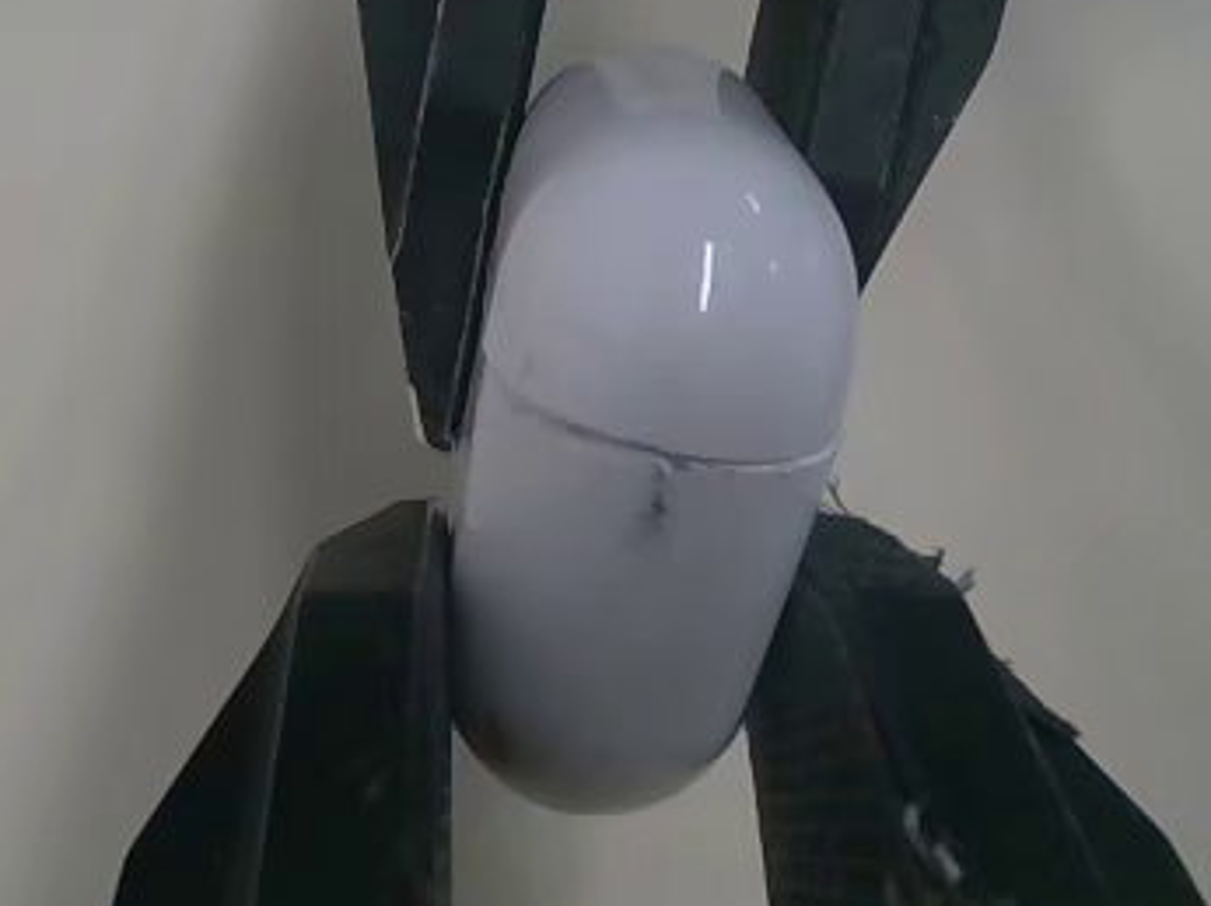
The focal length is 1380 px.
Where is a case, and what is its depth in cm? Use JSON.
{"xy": [638, 428], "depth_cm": 6.9}
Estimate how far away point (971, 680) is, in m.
0.068
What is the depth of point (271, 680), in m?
0.071
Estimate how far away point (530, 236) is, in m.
0.073
